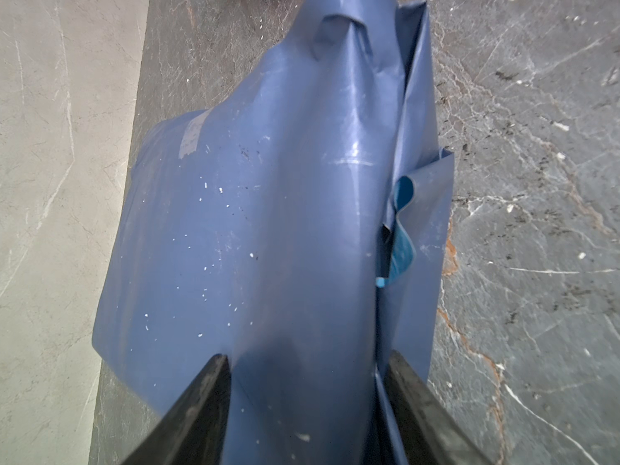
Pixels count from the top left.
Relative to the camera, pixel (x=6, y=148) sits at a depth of 34.5 centimeters.
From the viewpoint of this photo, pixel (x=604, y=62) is 10.8 centimeters away.
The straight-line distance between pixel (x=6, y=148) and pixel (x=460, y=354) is 52.8 centimeters.
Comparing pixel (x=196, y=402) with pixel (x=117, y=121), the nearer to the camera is pixel (x=196, y=402).
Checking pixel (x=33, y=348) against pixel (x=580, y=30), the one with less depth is pixel (x=580, y=30).
